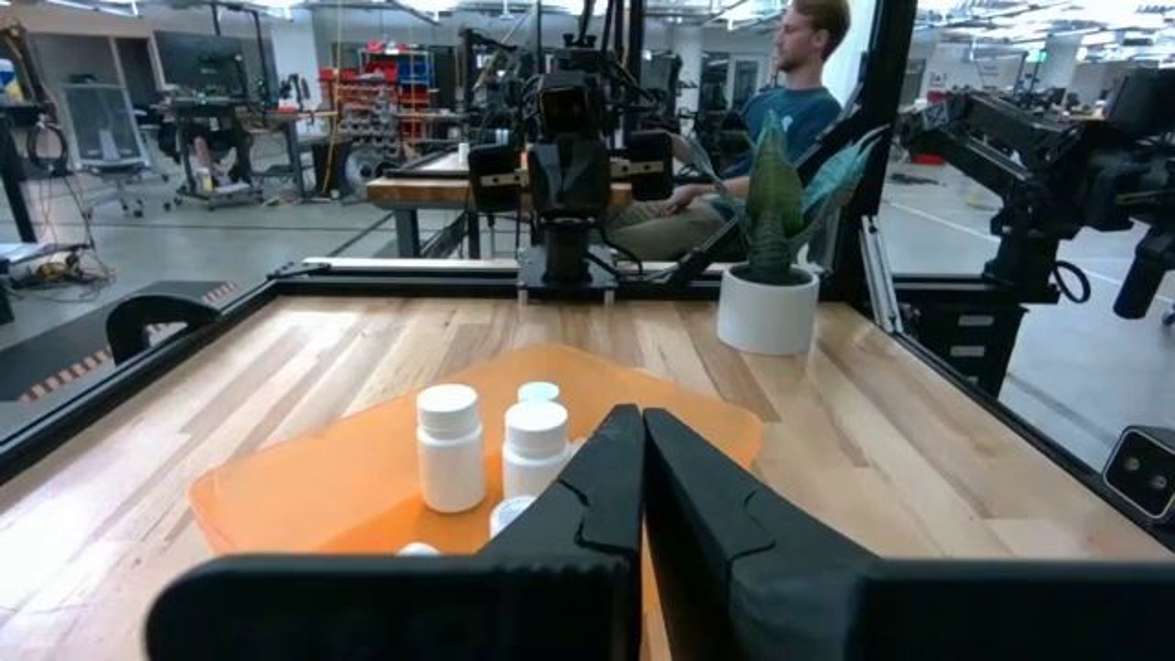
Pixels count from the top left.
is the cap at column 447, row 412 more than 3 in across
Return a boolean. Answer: False
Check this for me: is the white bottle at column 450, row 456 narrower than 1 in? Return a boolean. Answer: False
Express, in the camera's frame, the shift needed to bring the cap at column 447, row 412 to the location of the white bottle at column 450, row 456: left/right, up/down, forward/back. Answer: 0.0 in right, 1.1 in down and 0.2 in forward
